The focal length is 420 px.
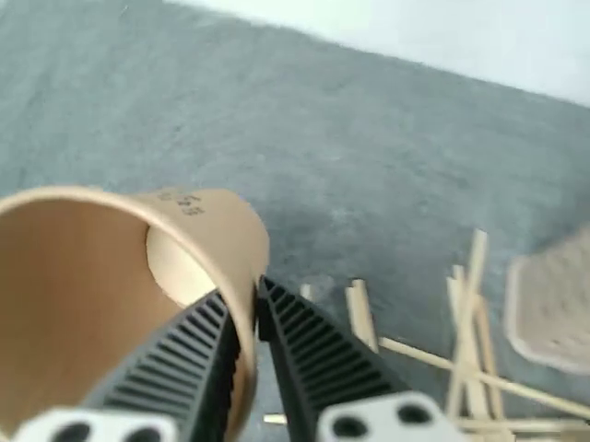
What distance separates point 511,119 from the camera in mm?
326

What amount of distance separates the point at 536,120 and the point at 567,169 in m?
0.047

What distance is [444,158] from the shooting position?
308mm

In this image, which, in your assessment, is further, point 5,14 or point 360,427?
point 5,14

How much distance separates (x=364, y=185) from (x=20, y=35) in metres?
0.317

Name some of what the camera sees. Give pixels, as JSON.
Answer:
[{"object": "held cup", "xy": [83, 275]}]

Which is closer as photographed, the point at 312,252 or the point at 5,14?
the point at 312,252

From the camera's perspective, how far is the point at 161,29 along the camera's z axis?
360 millimetres

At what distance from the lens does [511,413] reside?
0.773 ft

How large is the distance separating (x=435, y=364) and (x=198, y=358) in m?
0.197

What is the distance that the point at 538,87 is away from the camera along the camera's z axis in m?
0.357

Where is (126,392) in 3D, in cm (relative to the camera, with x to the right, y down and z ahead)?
(-3.4, 3.3, 8.4)

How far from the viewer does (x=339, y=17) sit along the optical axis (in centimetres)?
36.7

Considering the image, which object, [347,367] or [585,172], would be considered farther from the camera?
[585,172]

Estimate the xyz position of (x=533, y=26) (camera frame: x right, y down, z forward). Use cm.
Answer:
(18.8, -15.9, 32.9)

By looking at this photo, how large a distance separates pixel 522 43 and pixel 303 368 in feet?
1.171

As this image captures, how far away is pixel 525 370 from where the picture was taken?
0.252m

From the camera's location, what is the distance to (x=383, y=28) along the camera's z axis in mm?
364
